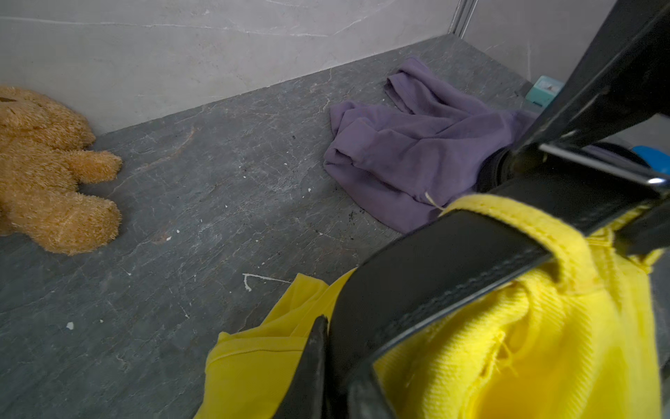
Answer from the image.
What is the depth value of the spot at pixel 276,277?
31.5 cm.
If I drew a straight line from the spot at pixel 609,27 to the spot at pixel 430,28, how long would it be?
71.2 cm.
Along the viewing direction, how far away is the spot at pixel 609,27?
9.7 cm.
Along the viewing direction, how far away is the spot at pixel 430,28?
67.0 cm.
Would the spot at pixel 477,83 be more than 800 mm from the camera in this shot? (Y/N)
N.
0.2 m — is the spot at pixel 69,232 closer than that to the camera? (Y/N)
N.
